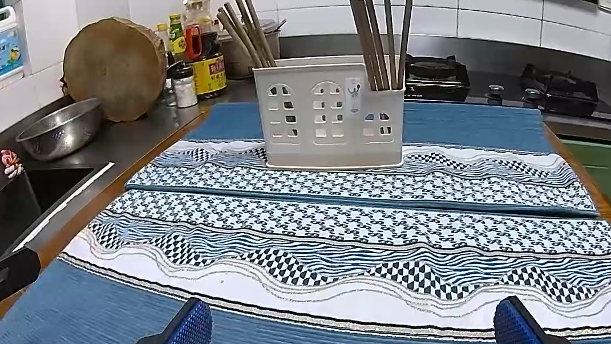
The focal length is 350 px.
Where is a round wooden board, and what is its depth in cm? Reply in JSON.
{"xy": [115, 62], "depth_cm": 73.6}
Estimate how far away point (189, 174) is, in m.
0.48
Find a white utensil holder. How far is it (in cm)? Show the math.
Pixel: (321, 116)
Endpoints: (260, 114), (403, 111)
Size in the image = √((403 − 260)² + (114 − 111)²) = 143 px
Physical size ≈ 18.8 cm
Depth = focal length × physical size ÷ size in the image = 350 × 18.8 ÷ 143 = 46.0 cm
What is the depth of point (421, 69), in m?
0.95
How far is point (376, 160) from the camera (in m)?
0.47
